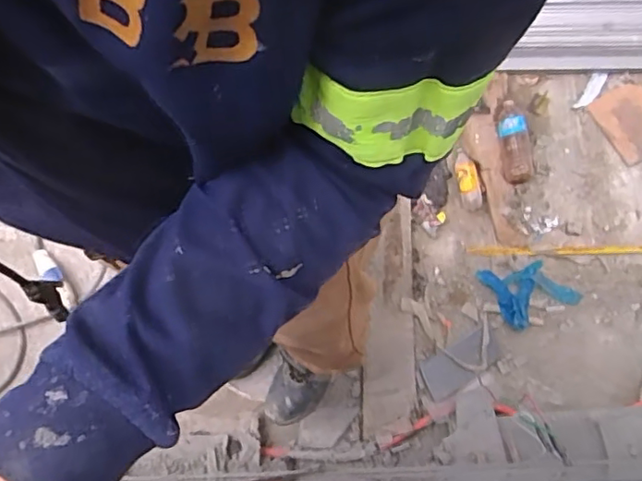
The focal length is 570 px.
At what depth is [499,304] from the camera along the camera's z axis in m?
1.427

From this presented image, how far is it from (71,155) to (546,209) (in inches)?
54.83

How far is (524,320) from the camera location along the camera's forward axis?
1.390 meters

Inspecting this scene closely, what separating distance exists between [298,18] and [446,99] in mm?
80

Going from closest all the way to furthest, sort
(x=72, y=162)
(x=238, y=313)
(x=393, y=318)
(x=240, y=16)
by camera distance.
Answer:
(x=240, y=16) < (x=238, y=313) < (x=72, y=162) < (x=393, y=318)

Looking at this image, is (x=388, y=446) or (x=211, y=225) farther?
(x=388, y=446)

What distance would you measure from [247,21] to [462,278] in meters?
1.345

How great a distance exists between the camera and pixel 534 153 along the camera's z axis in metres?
1.615

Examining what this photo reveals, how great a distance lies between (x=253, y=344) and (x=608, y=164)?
1549mm

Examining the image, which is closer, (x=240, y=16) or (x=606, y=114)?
(x=240, y=16)

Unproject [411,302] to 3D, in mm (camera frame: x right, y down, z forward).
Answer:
(238, 162, 1457)

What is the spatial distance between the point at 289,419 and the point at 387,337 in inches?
15.24

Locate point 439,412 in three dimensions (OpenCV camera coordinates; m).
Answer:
(0.288, 0.417, 1.330)

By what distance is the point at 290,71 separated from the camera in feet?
0.767

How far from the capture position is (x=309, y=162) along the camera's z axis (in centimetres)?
29.3

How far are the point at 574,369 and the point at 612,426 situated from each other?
173 mm

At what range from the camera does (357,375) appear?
1425 millimetres

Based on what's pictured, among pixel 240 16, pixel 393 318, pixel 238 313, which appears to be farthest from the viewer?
pixel 393 318

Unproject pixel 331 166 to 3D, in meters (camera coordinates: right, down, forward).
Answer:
(0.006, -0.037, 0.294)

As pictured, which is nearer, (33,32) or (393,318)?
(33,32)

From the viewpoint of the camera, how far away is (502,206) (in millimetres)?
1541

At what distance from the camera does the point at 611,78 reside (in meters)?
1.665

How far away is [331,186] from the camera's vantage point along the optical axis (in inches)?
11.53
